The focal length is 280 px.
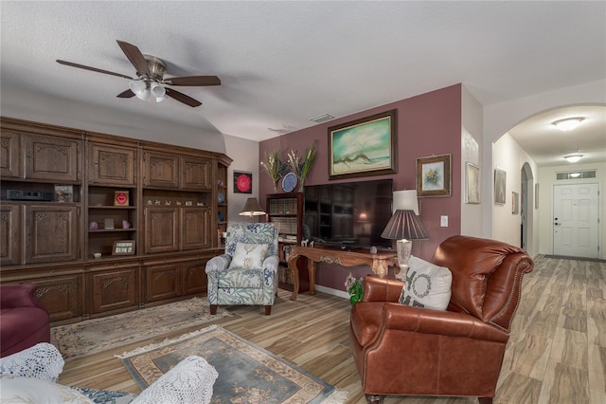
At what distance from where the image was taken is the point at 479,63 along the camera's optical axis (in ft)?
8.52

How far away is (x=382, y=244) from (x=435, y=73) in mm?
1909

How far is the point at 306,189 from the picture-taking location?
14.0 feet

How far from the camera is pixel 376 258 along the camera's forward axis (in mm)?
3061

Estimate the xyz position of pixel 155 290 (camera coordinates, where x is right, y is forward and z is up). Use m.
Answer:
(-1.92, 3.68, -1.15)

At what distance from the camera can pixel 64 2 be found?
1.83 m

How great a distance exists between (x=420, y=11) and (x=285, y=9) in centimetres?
92

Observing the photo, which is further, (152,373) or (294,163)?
(294,163)

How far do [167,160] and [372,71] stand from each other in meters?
2.91

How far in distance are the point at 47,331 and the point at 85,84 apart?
2.44 m

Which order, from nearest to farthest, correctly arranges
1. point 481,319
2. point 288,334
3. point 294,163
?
1. point 481,319
2. point 288,334
3. point 294,163

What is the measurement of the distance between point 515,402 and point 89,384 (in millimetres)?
2885

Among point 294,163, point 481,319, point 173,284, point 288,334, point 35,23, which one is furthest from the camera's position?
point 294,163

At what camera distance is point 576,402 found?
5.93 feet

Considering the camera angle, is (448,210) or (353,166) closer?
(448,210)

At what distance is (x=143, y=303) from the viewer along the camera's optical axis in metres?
3.58

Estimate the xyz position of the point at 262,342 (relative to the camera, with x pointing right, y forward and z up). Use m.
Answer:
(-0.37, 2.61, -1.30)

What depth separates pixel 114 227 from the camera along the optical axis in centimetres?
373

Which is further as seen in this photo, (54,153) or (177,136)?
(177,136)

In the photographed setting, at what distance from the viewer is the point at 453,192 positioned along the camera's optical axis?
3104 millimetres

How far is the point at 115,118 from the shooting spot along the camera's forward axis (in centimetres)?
381

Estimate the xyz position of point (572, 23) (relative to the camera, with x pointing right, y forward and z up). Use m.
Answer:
(1.95, 2.04, 1.29)

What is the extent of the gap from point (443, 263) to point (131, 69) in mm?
3268
